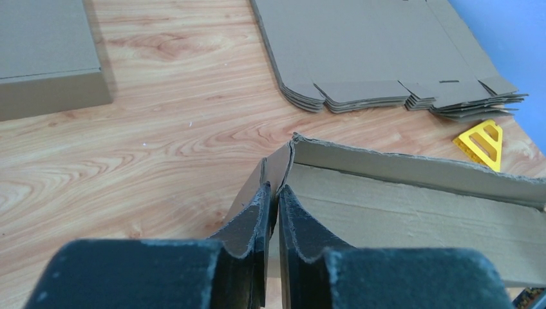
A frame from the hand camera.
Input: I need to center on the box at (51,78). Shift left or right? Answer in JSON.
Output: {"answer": "left"}
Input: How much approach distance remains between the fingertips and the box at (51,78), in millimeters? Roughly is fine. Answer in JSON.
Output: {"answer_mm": 162}
